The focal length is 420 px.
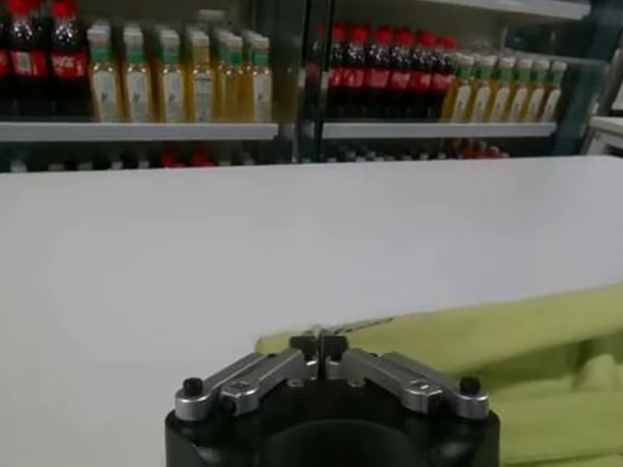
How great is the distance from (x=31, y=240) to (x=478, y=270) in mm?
396

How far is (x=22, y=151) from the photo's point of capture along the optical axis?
1029 mm

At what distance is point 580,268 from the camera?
42.1 centimetres

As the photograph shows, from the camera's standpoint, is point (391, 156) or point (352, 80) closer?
point (352, 80)

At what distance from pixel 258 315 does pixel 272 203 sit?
0.191 meters

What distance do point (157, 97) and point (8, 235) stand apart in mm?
699

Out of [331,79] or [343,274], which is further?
[331,79]

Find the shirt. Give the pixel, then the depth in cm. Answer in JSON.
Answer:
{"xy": [546, 343], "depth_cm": 26.6}

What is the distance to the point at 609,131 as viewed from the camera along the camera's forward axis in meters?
1.248

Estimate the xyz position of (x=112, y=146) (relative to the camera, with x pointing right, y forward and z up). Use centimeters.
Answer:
(-53.1, 109.0, 23.1)

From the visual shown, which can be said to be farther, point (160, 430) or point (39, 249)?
point (39, 249)

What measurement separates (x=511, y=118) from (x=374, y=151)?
44.3 cm

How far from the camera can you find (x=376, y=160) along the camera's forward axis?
1.301 metres

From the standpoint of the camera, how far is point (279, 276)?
0.344 meters

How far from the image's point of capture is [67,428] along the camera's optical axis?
0.202 m

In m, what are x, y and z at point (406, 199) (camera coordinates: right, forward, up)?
(0.116, 0.522, 0.041)

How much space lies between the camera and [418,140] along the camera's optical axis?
4.920 ft

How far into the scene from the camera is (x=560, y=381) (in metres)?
0.271
